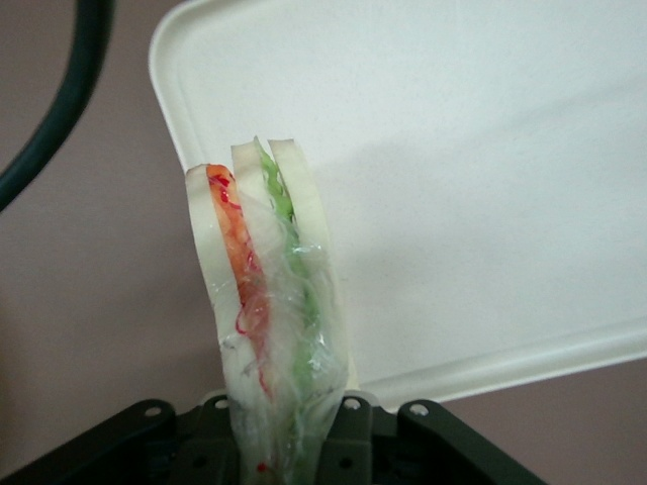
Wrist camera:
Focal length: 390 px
- For the log: distance between the sandwich at (268, 312) and the spot at pixel (622, 154)? Round it.
- 22 cm
- the spot at pixel (74, 55) or the spot at pixel (305, 228) nearer to camera
- the spot at pixel (305, 228)
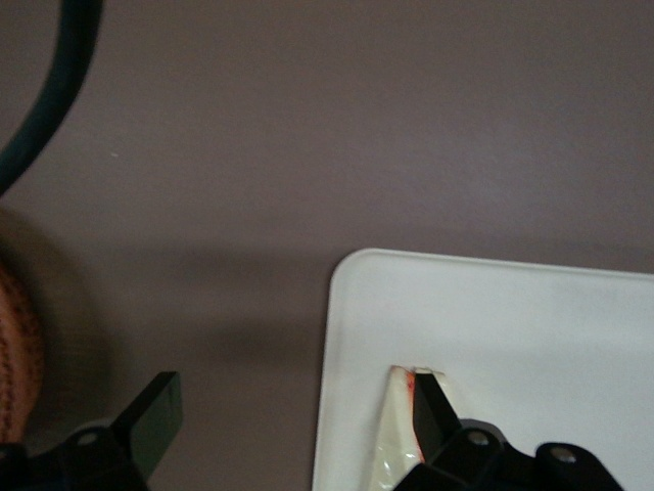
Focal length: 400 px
- For the log: distance between the spot at pixel (516, 327) and the basket at (15, 337)? Round it.
- 39 cm
